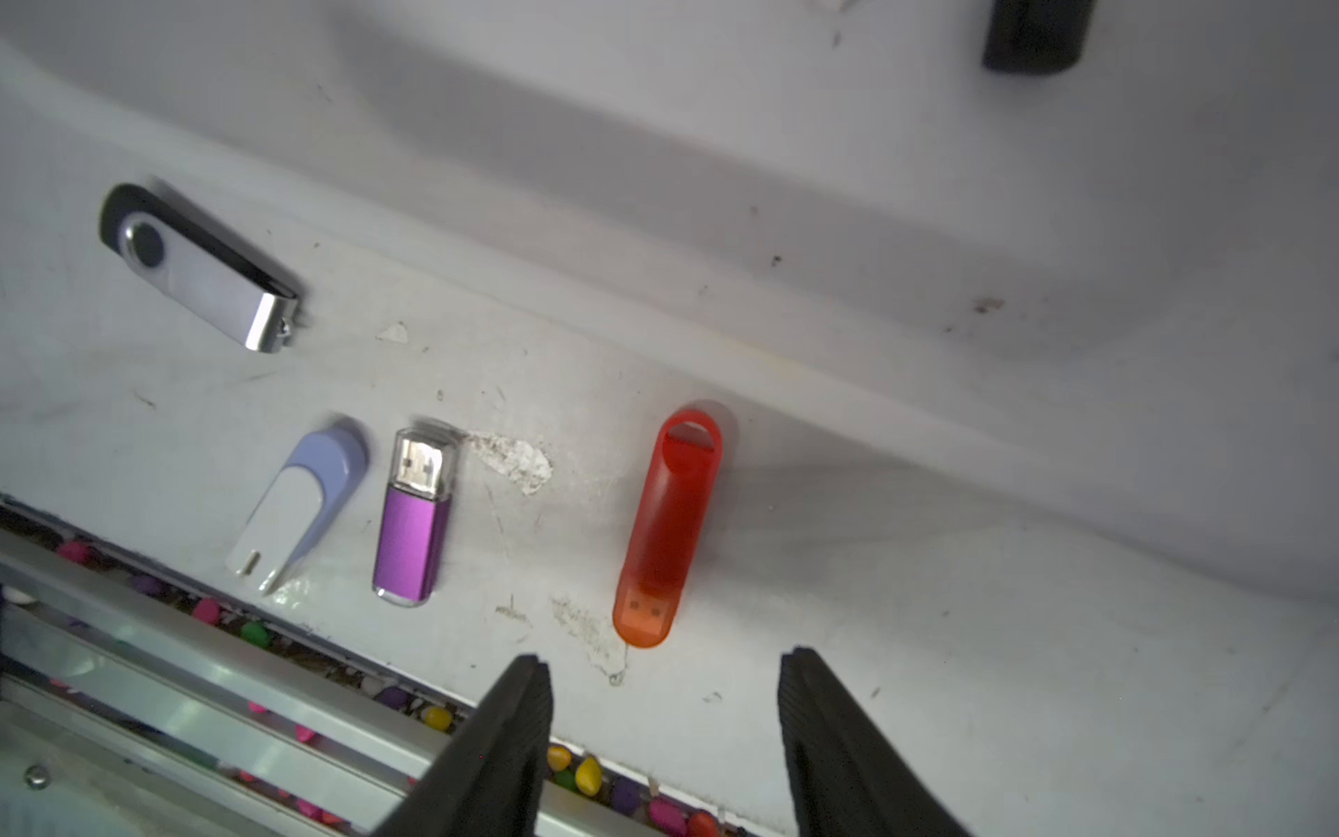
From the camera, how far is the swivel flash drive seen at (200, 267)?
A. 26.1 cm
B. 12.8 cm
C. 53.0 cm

B.

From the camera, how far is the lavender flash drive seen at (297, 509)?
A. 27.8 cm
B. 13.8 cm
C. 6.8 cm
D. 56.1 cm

B.

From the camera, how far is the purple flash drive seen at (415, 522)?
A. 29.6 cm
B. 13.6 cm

B.

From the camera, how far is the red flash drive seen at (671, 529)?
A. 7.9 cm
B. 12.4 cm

B.

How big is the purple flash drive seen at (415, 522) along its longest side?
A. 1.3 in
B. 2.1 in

B.

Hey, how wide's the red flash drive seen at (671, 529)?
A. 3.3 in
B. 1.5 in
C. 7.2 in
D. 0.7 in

D.

